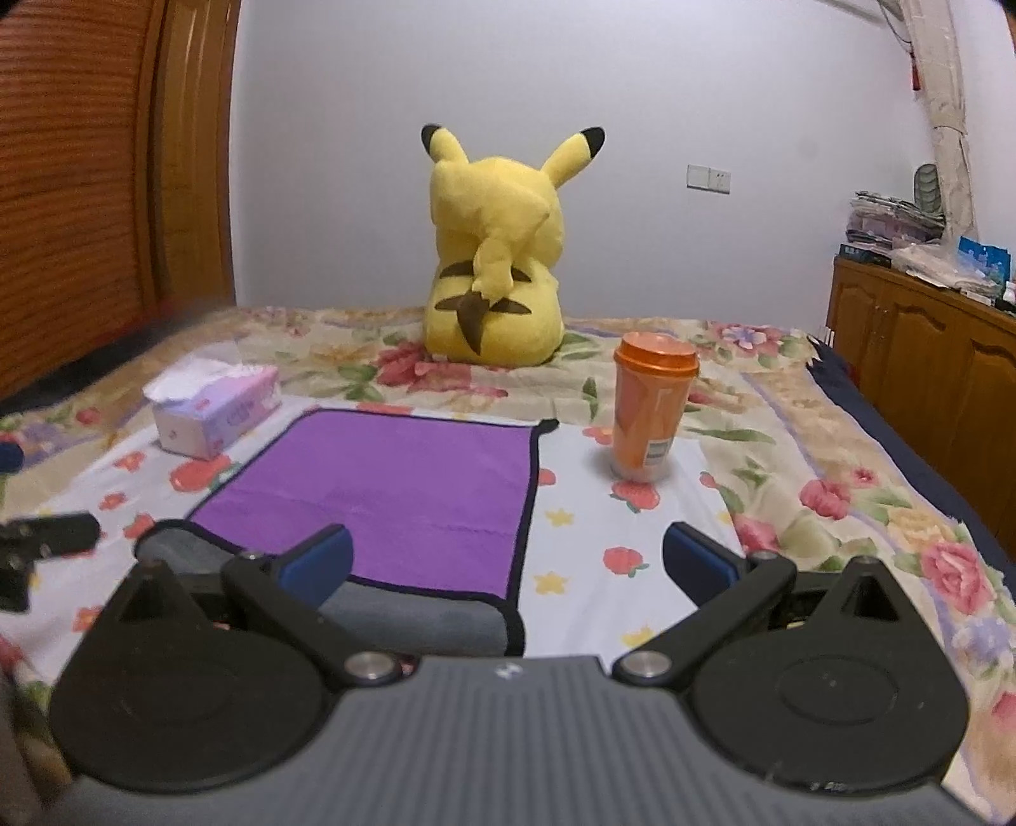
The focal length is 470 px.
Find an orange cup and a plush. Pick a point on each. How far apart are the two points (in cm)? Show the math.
Orange cup: pixel (658, 368), depth ≈ 39.5 cm
Plush: pixel (495, 210), depth ≈ 66.0 cm
Offset in the image plane ≈ 30.8 cm
Depth offset = 66.0 - 39.5 = 26.5 cm
Straight-line distance = sqrt(offset in the image plane^2 + depth offset^2) = sqrt(30.8^2 + 26.5^2) = 40.6 cm
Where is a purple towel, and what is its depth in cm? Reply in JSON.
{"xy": [432, 500], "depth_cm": 40.4}
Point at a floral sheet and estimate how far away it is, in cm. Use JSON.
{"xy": [806, 486], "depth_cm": 47.6}
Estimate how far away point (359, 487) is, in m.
0.414
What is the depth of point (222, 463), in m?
0.436
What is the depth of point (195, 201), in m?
1.454
